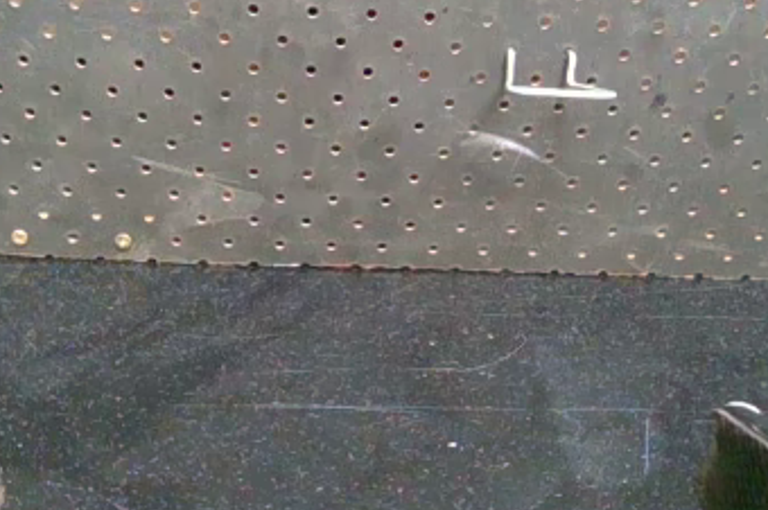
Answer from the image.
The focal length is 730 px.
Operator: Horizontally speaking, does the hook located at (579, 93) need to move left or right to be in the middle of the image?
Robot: Left.
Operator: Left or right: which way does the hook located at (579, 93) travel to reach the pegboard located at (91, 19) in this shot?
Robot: Left.
